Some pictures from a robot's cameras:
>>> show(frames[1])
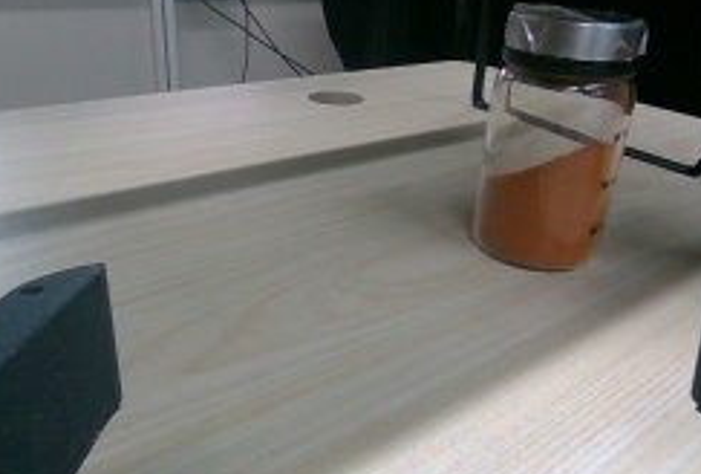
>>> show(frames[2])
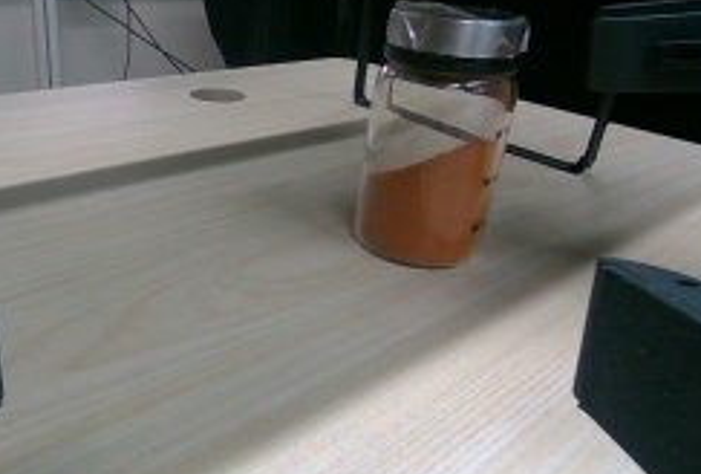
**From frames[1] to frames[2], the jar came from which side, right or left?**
Right

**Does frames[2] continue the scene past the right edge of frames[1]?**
Yes

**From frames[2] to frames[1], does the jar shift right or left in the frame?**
Right

